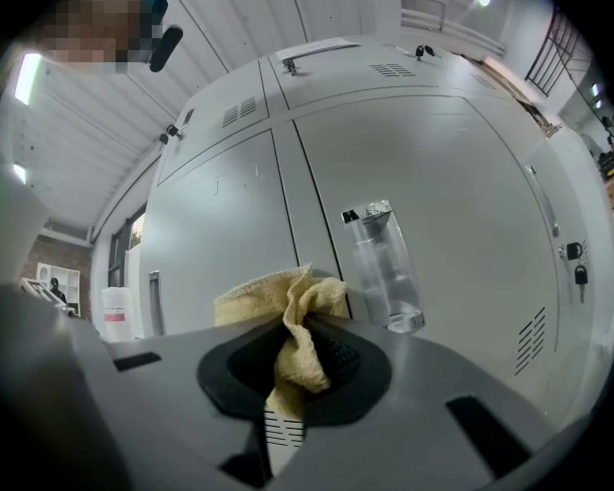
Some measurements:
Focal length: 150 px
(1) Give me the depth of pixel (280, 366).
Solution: roughly 8.6cm
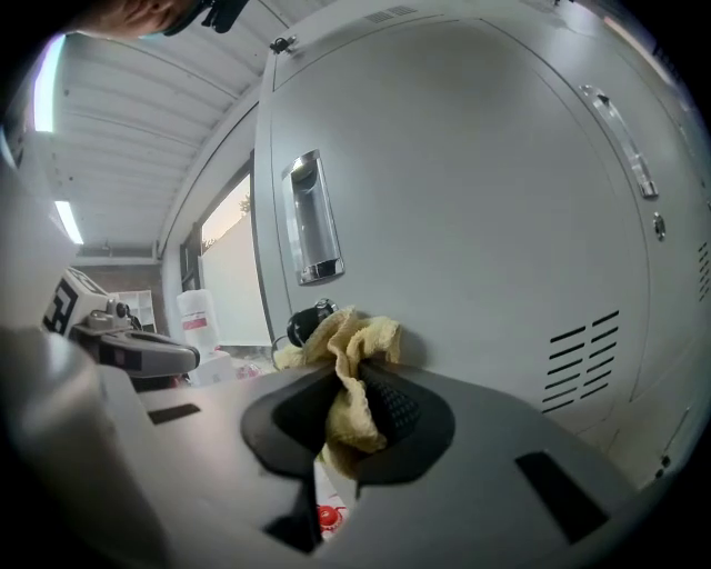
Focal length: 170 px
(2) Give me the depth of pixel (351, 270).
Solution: roughly 10.9cm
